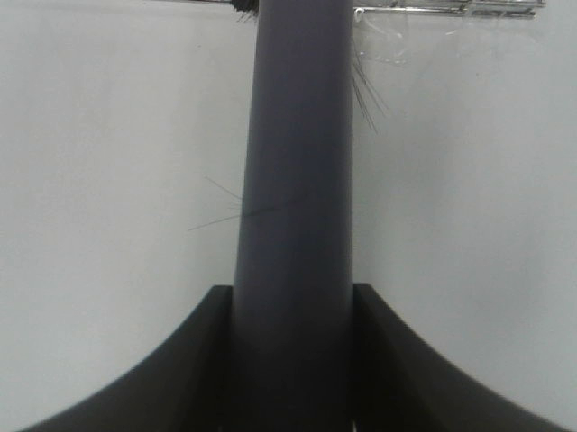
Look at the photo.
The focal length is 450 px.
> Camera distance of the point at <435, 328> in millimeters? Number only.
229
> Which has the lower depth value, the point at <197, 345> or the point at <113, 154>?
point at <197, 345>
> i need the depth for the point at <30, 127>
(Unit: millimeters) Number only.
220
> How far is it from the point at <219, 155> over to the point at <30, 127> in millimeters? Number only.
91
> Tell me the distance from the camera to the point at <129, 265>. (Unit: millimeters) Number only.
219
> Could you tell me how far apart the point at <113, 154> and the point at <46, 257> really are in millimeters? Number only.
58
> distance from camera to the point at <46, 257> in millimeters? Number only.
216
